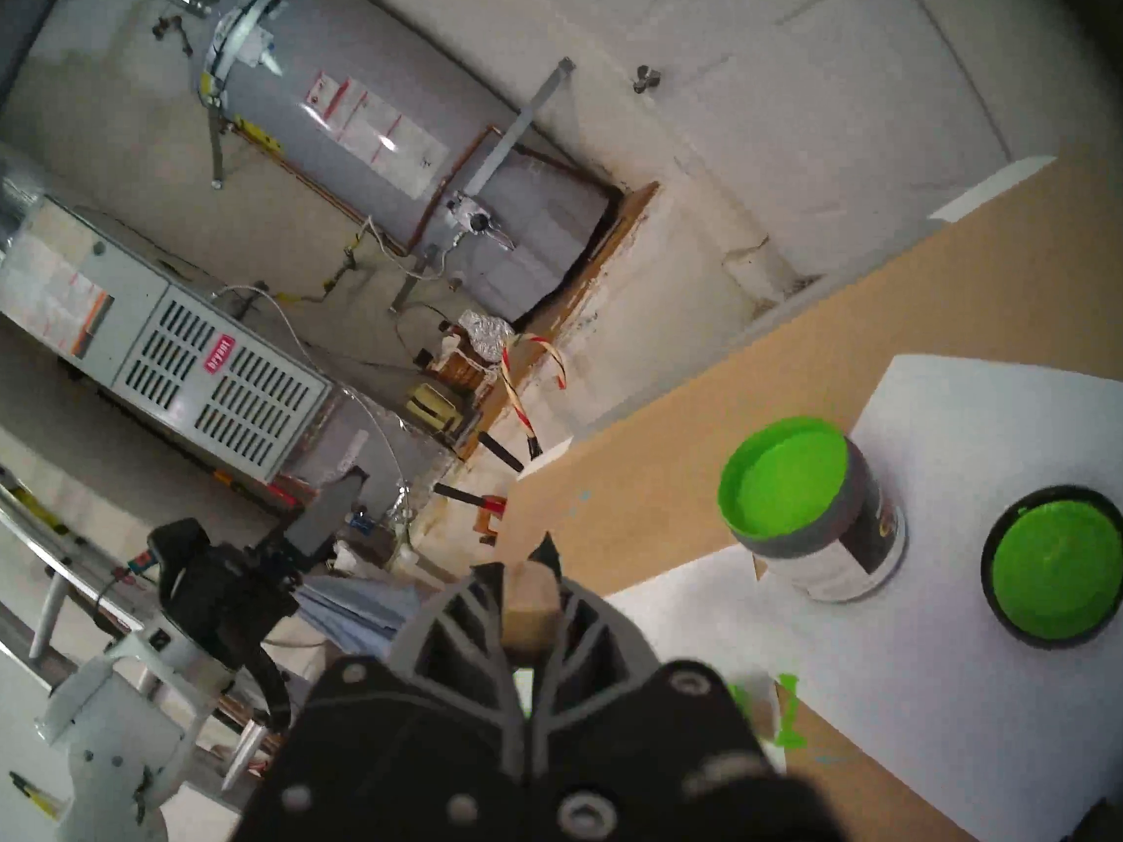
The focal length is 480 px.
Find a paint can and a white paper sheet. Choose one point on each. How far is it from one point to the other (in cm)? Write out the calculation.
Paint can: at (801, 500), depth ~ 20.9 cm
White paper sheet: at (928, 723), depth ~ 16.5 cm
Gap across the image ~ 10.5 cm
Depth gap = 20.9 - 16.5 = 4.4 cm
Total distance = sqrt(gap across the image**2 + depth gap**2) = sqrt(10.5**2 + 4.4**2) = 11.4 cm
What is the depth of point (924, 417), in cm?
24.6
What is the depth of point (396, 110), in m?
1.356
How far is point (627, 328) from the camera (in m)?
1.584
